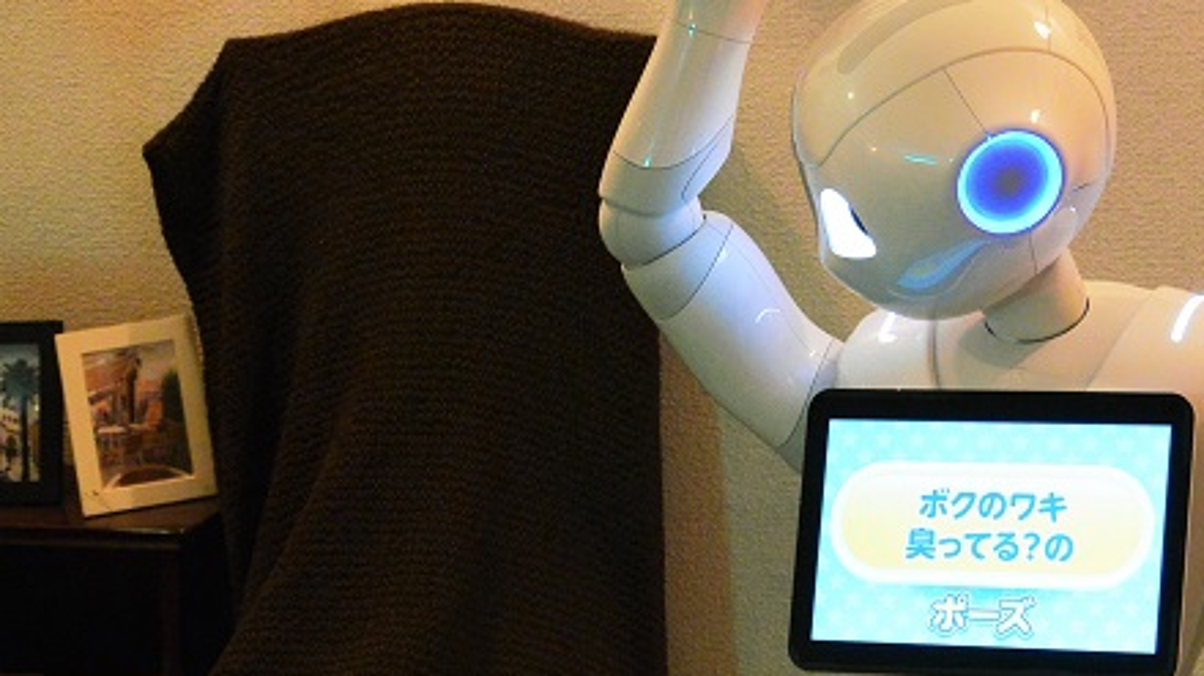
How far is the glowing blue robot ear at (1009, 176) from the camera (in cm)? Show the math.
Opposite edges: (956, 182), (1064, 182)
Real span ≈ 6.6 cm
Span in pixels = 1064 - 956 = 108 px
Focal length ≈ 3690 px
Depth = focal length × real span / span in pixels = 3690 × 6.6 / 108 = 225.5 cm
